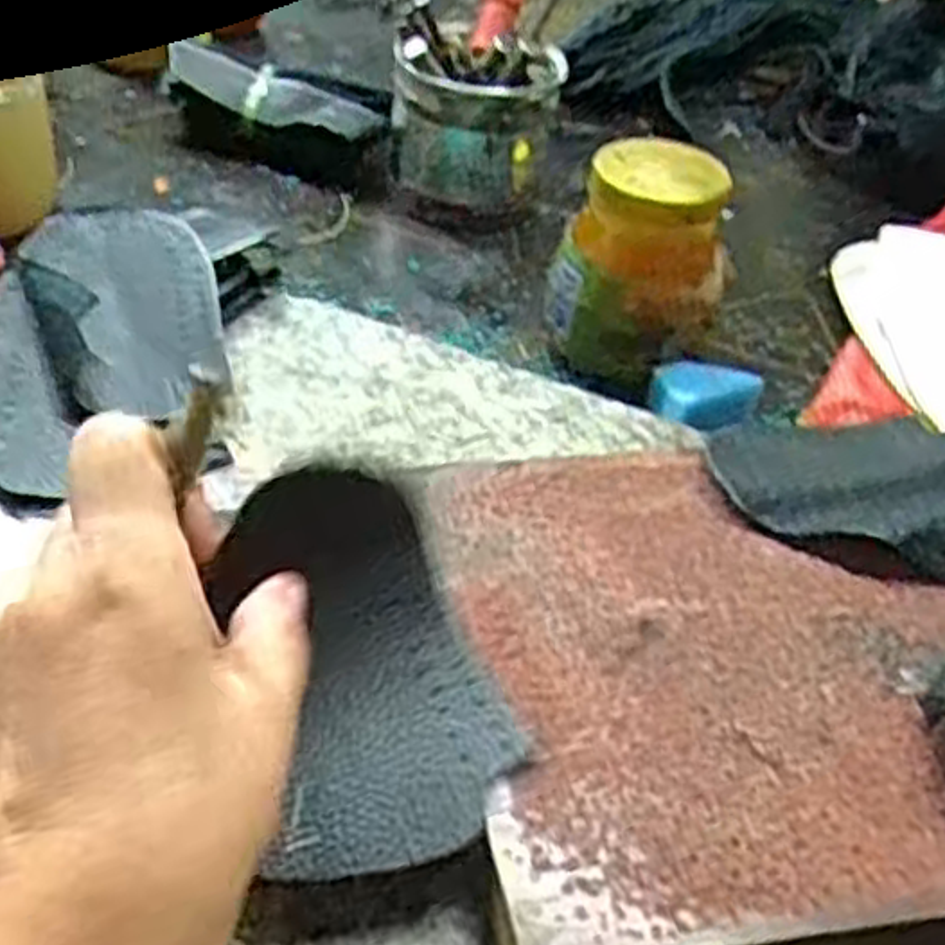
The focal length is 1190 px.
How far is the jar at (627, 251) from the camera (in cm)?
50.7
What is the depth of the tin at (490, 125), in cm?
62.8
